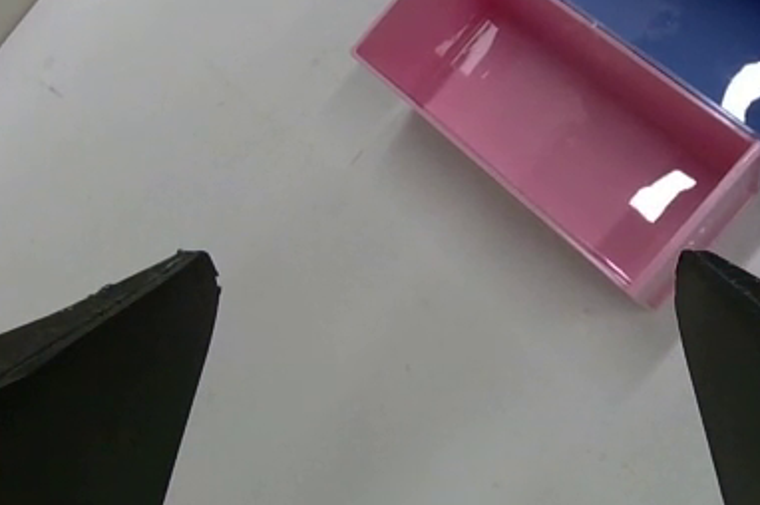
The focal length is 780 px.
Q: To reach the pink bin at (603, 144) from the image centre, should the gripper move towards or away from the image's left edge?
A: away from
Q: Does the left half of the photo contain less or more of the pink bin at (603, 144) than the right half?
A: less
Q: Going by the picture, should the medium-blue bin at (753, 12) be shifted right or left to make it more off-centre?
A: right
